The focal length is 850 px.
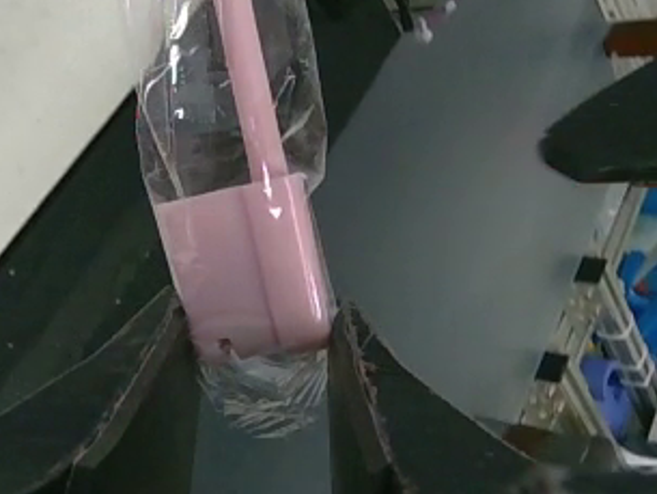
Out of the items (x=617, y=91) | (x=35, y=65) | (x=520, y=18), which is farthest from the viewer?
(x=520, y=18)

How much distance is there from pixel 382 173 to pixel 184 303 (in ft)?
1.608

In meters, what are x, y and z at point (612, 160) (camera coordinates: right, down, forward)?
(0.048, -0.015, 0.146)

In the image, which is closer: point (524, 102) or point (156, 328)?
point (156, 328)

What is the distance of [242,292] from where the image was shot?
12.2 cm

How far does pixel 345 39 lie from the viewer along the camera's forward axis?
0.561 metres

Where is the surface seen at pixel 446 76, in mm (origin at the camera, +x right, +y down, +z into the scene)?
(92, -133, 661)

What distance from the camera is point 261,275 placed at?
0.121 meters

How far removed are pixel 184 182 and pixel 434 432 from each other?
54 mm

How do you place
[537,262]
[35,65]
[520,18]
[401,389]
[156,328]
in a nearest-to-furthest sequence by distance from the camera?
[401,389] < [156,328] < [35,65] < [520,18] < [537,262]

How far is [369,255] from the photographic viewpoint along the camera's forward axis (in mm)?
603

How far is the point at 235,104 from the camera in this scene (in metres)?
0.118

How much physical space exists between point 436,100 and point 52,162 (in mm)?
337

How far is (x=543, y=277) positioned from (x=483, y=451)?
75.9 centimetres

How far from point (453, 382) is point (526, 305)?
13.2cm

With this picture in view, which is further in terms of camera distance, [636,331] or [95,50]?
[636,331]

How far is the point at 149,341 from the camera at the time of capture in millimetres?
114

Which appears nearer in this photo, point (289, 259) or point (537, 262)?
point (289, 259)

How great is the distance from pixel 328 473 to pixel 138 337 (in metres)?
0.493

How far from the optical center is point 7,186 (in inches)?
15.24

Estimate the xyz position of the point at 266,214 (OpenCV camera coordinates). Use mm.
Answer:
(-9, -5, 119)

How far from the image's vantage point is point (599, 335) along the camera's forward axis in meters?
0.914

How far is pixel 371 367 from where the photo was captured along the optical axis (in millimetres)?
106
